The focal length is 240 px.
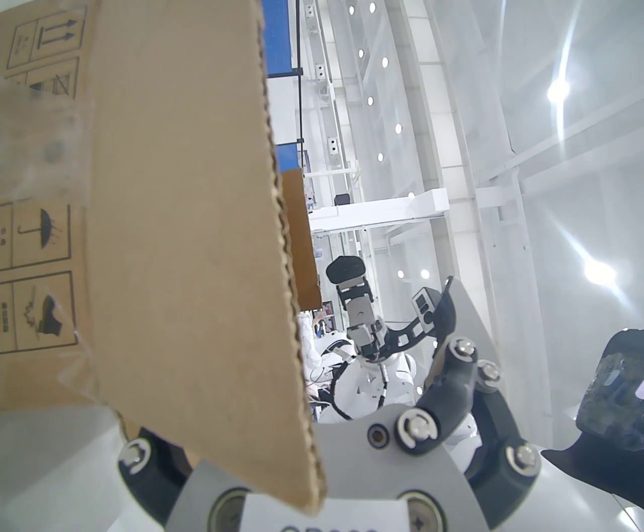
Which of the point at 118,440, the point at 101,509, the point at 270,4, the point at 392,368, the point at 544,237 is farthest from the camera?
the point at 544,237

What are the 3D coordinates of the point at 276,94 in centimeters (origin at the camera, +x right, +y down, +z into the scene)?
(-62.0, -204.8, 281.9)

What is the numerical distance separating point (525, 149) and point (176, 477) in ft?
18.21

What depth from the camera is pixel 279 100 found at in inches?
114.18

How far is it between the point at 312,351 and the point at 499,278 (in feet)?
15.17

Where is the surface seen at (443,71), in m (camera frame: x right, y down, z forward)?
(2.473, -4.208, 4.970)

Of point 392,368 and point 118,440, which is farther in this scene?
point 392,368

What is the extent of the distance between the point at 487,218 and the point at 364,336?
18.334 feet

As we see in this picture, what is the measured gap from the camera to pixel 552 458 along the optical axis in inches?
13.16

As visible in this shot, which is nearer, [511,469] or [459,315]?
[511,469]

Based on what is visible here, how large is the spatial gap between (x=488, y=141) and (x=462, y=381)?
19.256 feet

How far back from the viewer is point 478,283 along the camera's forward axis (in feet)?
16.41

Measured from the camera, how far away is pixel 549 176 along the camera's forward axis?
377.2 cm

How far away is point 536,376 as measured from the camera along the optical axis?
4.28m

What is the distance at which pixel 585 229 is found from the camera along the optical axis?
3.43 m

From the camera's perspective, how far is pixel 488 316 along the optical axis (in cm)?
503.6

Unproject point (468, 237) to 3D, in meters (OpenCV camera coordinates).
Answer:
(2.938, -0.596, 4.994)

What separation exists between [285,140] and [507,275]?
478.5cm

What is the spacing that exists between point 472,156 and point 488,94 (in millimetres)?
1120

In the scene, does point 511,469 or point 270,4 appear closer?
point 511,469

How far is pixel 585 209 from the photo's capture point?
3383mm

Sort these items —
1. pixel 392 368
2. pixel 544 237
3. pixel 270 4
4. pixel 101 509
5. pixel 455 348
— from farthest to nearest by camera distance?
pixel 544 237 > pixel 270 4 > pixel 392 368 > pixel 101 509 > pixel 455 348

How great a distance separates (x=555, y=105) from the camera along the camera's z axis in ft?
11.04
